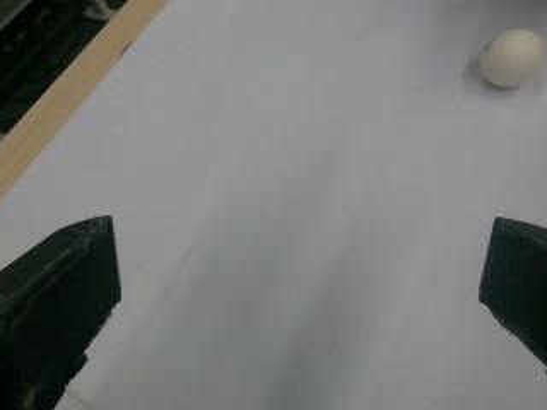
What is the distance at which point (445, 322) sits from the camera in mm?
225

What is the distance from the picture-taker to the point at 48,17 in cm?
187.3

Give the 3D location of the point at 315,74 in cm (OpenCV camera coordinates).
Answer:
(3.8, -12.0, 34.0)

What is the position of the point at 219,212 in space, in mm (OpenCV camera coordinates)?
(-43, 6, 293)

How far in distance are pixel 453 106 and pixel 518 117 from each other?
4.5 centimetres

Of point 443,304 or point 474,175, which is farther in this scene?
point 474,175

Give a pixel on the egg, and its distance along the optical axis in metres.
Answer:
[513,57], 0.262 metres

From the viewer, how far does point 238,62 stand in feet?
1.212

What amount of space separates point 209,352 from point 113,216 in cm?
14.6

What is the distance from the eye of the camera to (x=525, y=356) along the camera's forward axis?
0.209 m

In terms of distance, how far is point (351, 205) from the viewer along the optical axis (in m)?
0.273

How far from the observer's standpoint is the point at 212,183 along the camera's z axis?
30.7cm

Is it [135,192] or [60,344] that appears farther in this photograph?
[135,192]

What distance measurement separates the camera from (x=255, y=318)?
0.816 feet

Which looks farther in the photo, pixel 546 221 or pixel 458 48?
pixel 458 48

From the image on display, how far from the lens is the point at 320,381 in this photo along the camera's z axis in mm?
223

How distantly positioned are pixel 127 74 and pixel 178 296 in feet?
0.852

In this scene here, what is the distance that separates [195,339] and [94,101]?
278 mm
